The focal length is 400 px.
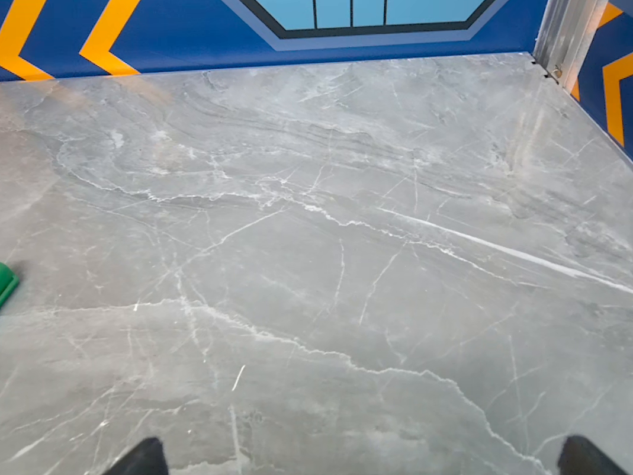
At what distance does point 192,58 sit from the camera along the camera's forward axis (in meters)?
0.428

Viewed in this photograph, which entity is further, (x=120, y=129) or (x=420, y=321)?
(x=120, y=129)

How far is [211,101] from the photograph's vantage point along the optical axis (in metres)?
0.354

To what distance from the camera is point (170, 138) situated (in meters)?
0.320

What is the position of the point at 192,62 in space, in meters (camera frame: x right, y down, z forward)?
(-0.126, -0.170, 0.430)

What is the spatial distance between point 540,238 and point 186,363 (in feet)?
0.676

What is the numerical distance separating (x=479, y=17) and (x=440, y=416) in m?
0.402

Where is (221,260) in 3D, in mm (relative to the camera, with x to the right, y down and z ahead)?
(-53, 12, 236)

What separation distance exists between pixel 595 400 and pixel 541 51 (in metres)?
0.389

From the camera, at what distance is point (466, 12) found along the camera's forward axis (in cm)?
40.7

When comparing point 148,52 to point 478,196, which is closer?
point 478,196

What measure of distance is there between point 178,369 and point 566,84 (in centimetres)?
46.0

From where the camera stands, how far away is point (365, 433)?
168mm

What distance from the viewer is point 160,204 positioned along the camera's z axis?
271 mm

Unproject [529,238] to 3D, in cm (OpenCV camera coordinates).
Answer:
(13.0, 0.0, 22.9)

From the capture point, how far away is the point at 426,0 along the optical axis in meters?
0.398

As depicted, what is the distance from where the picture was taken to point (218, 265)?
9.20 inches

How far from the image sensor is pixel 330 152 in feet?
0.972

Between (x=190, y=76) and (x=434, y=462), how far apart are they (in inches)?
14.16

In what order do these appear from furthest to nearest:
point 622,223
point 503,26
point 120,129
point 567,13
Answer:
point 503,26 → point 567,13 → point 120,129 → point 622,223

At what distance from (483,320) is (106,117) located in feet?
1.057

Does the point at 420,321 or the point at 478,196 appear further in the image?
the point at 478,196

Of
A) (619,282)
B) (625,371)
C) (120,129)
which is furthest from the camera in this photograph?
(120,129)
